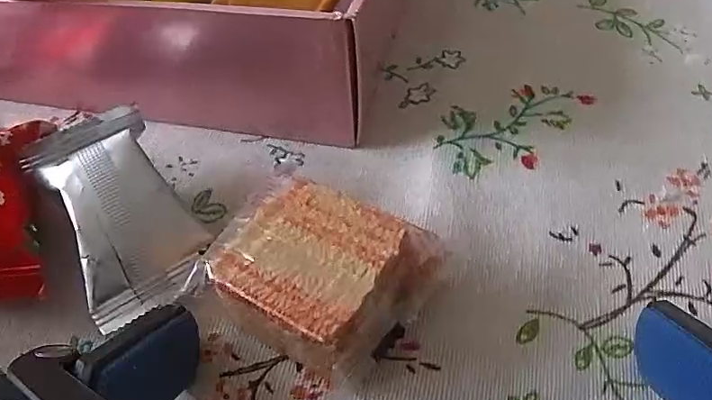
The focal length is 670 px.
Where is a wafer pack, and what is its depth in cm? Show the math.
Pixel: (328, 266)
Opposite edges: (232, 220), (396, 316)
Size in pixels = √((396 - 232)² + (316 - 220)²) = 190 px
Actual size ≈ 4.3 cm
Depth = focal length × actual size / size in pixels = 670 × 4.3 / 190 = 15.2 cm
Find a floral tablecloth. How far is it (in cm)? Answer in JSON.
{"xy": [689, 113], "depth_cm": 20.3}
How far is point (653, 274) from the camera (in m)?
0.161
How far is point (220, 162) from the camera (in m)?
0.189
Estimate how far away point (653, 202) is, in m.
0.177
